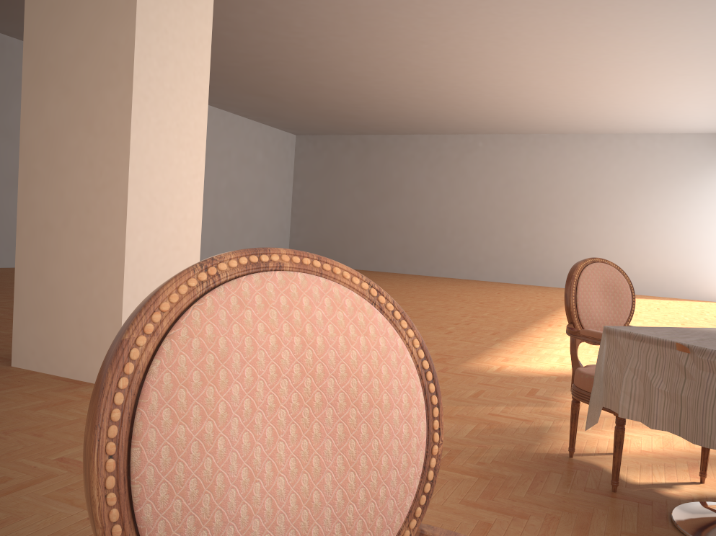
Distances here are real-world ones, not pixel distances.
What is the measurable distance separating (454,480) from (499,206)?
50.4ft

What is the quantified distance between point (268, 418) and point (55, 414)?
9.42 ft

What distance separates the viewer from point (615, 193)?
1611 centimetres

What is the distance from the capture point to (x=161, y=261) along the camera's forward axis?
3.88m

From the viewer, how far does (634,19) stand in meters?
8.27

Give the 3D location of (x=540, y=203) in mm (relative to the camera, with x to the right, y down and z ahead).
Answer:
(4821, -1705, 16884)

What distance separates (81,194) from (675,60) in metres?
9.32

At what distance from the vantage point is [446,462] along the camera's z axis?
277 centimetres

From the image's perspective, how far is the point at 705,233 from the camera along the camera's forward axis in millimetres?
15279

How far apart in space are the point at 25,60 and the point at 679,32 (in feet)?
26.6

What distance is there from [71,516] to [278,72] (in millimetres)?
11212

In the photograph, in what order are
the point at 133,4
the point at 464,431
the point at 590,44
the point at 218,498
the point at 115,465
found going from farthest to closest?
the point at 590,44 > the point at 133,4 > the point at 464,431 > the point at 218,498 > the point at 115,465

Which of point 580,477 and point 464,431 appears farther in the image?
point 464,431

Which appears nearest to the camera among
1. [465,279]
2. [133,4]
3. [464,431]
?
[464,431]

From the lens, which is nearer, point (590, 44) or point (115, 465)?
point (115, 465)

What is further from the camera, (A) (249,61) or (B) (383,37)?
(A) (249,61)

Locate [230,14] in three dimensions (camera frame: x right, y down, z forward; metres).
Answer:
(-1.82, -3.62, 9.18)

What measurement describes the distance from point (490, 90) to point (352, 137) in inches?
282

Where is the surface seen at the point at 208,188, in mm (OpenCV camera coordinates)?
(-3791, -2023, 16287)

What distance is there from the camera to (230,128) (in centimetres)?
1691

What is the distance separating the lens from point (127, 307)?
12.0ft

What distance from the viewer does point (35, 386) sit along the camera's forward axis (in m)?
3.57

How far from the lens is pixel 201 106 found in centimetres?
410
